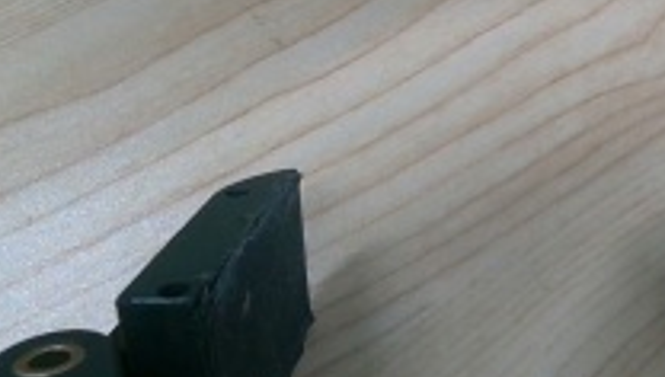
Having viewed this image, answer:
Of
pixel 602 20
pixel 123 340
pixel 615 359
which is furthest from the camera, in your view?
pixel 602 20

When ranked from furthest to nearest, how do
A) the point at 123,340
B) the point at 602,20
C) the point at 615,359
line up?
1. the point at 602,20
2. the point at 615,359
3. the point at 123,340

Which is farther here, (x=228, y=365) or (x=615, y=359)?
(x=615, y=359)

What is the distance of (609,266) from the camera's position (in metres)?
0.104

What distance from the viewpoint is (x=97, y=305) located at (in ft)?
0.375

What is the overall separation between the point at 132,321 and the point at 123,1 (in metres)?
0.092

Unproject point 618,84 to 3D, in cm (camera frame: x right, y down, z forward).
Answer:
(5.1, -1.9, 12.0)

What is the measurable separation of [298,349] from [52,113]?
6.4cm

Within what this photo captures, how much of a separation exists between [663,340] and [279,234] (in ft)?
0.193

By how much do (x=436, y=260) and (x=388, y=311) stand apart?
0.011m

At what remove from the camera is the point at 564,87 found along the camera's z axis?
0.121 meters

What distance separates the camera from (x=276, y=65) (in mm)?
133

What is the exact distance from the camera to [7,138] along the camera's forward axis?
133mm

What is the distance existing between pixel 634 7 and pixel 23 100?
0.372ft

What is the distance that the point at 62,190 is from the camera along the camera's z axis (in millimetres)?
126

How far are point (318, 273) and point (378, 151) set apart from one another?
0.95 inches

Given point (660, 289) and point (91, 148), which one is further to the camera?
point (91, 148)

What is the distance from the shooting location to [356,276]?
11.0cm

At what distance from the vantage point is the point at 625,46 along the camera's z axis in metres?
0.124

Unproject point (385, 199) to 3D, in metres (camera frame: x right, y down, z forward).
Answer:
(0.009, 0.002, 0.116)

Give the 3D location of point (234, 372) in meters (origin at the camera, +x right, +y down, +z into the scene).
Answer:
(-0.010, 0.019, 0.074)

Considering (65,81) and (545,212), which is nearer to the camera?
(545,212)

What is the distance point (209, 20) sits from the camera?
14.0 centimetres
